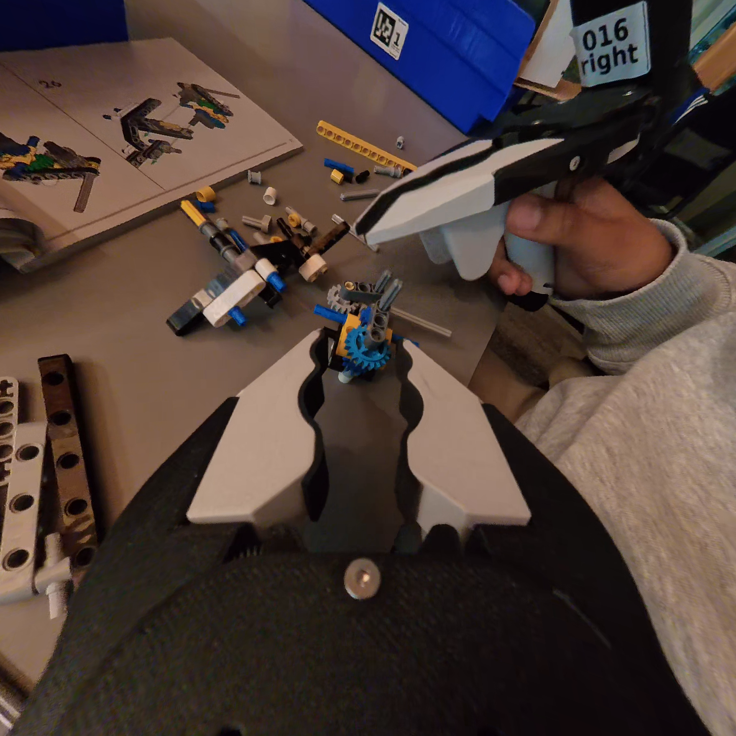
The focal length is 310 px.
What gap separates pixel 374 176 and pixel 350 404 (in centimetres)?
20.8

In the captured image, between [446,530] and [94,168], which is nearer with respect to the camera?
[446,530]

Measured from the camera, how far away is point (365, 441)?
0.522 feet

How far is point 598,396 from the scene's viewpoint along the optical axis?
20.5 cm

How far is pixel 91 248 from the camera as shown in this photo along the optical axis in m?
0.148

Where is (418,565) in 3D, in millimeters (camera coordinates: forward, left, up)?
(52, -9, -33)

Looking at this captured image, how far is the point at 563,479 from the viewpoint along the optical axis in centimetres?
7.1

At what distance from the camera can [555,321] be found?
1540 mm

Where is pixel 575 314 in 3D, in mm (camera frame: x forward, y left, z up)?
(253, -170, 44)

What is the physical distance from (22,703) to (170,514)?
0.282 feet

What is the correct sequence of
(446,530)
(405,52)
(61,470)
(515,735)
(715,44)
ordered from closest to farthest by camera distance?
(515,735) → (446,530) → (61,470) → (405,52) → (715,44)

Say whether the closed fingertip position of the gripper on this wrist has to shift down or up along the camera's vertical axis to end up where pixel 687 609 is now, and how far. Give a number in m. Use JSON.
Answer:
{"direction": "down", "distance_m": 0.096}

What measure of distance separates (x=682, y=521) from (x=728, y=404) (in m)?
0.076

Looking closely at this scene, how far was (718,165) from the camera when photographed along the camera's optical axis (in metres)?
1.270

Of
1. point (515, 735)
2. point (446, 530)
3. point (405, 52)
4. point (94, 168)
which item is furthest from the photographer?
point (405, 52)

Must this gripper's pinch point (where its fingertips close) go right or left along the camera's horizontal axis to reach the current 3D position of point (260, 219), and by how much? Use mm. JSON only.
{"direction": "left", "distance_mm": 66}

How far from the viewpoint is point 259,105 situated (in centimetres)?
24.4

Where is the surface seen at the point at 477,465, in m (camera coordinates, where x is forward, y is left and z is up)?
(0.074, -0.026, -0.023)

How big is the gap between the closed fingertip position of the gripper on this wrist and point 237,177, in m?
0.148

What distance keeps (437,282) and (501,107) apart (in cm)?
26.5

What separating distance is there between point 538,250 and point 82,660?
0.861 ft

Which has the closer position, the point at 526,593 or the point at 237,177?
the point at 526,593

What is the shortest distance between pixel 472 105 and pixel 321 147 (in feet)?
0.701

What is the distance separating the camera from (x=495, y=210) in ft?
0.538

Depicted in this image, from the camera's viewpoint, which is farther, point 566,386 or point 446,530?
point 566,386

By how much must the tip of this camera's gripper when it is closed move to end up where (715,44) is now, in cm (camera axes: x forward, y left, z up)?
(150.6, -186.4, 172.2)

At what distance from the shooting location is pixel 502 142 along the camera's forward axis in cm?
18.1
